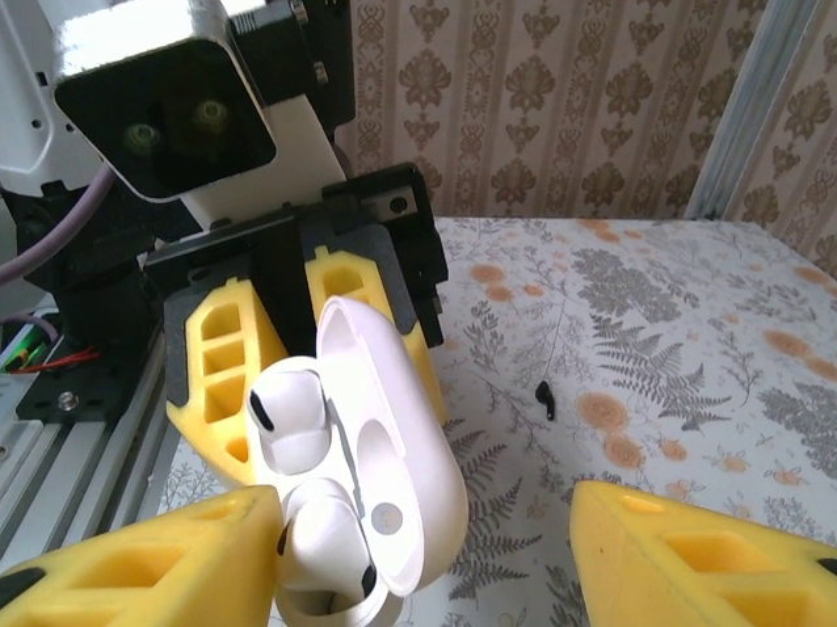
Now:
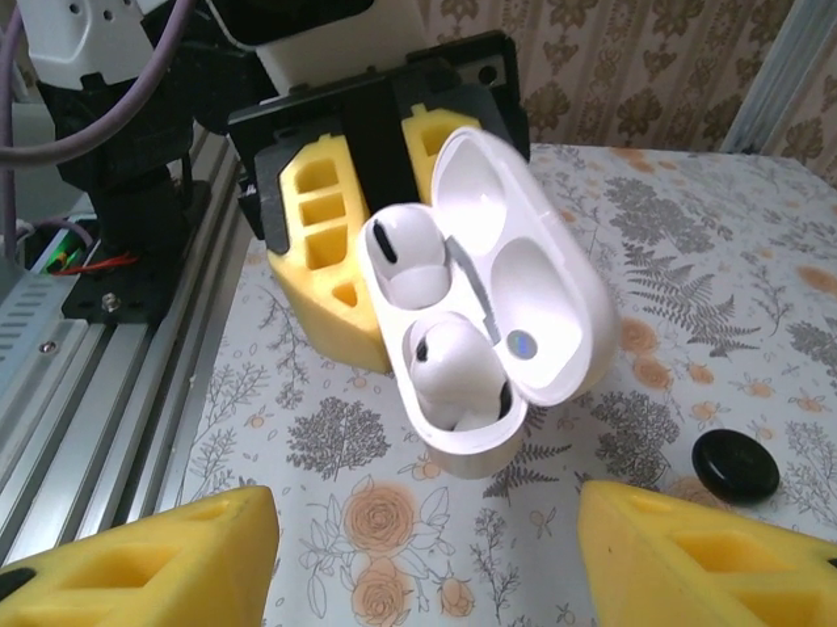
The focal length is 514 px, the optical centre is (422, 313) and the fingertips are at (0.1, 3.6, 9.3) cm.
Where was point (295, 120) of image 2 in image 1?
[212, 257]
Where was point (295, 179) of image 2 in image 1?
[201, 325]
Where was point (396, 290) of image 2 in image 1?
[275, 456]
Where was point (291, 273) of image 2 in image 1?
[189, 425]
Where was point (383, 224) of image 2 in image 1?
[259, 394]
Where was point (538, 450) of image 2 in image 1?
[507, 543]
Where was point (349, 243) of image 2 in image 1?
[244, 395]
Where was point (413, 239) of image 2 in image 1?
[290, 407]
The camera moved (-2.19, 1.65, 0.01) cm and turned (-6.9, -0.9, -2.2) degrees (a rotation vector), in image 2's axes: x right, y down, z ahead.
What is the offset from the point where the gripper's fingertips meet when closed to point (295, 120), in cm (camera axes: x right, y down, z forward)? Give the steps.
In image 1: (212, 257)
Lens distortion: small
Without the rotation = (212, 257) rotated by (6.9, 0.9, 2.2) degrees = (220, 186)
Parallax in x = 220 - 295 = -75 px
Pixels from centre = 220 - 422 = -202 px
Depth = (focal length * move right - pixels from centre * move ahead) / parallax = (514 * (-2.19) - (-202) * 0.01) / (-75) = (-1125.66 - (-2.02)) / (-75) = -1123.64 / (-75) = 15.0 cm
Right of the camera = (x - centre x) * depth / focal length = (295 - 422) * 15.0 / 514 = -3.7 cm
Down from the camera = (y - centre y) * depth / focal length = (120 - 313) * 15.0 / 514 = -5.6 cm
Offset = (right, down, depth) - fingertips = (-3.7, -5.6, 15.0) - (0.1, 3.6, 9.3) = (-3.8, -9.2, 5.7) cm
Would the fingertips close on that exact spot? no
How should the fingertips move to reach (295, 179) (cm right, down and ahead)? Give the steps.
In image 1: (201, 325)
Lens distortion: small
Without the rotation = (201, 325) rotated by (6.9, 0.9, 2.2) degrees = (210, 255)
Parallax in x = 210 - 295 = -85 px
Pixels from centre = 210 - 422 = -212 px
Depth = (focal length * move right - pixels from centre * move ahead) / parallax = (514 * (-2.19) - (-212) * 0.01) / (-85) = (-1125.66 - (-2.12)) / (-85) = -1123.54 / (-85) = 13.2 cm
Right of the camera = (x - centre x) * depth / focal length = (295 - 422) * 13.2 / 514 = -3.3 cm
Down from the camera = (y - centre y) * depth / focal length = (179 - 313) * 13.2 / 514 = -3.4 cm
Offset = (right, down, depth) - fingertips = (-3.3, -3.4, 13.2) - (0.1, 3.6, 9.3) = (-3.4, -7.0, 3.9) cm
Would the fingertips close on that exact spot? no
